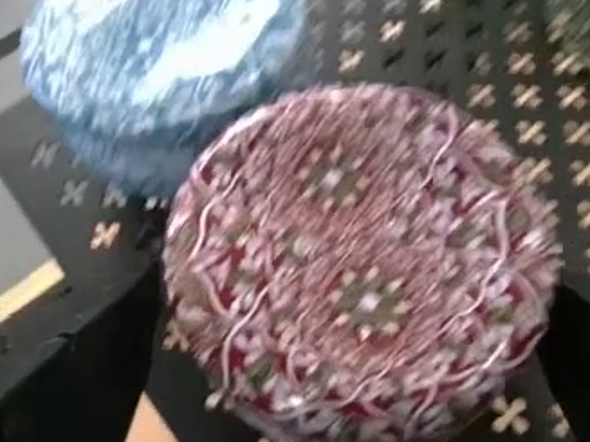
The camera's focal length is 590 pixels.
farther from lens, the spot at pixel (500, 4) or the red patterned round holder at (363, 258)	spot at pixel (500, 4)
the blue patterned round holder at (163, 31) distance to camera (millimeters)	109
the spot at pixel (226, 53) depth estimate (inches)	4.1
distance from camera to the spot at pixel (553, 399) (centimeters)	10.8
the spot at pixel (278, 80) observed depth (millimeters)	106
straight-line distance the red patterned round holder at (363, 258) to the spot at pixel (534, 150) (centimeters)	6.6
